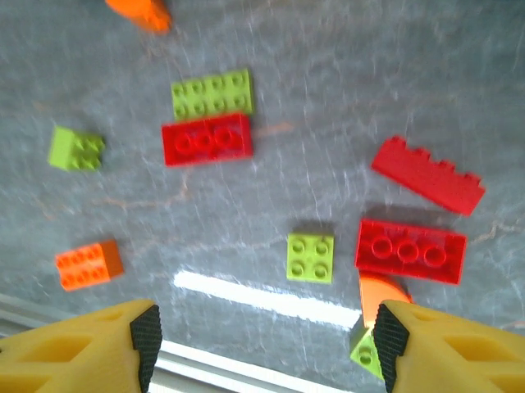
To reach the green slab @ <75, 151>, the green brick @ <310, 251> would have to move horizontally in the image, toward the left.
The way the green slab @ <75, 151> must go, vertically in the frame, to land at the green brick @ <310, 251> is down.
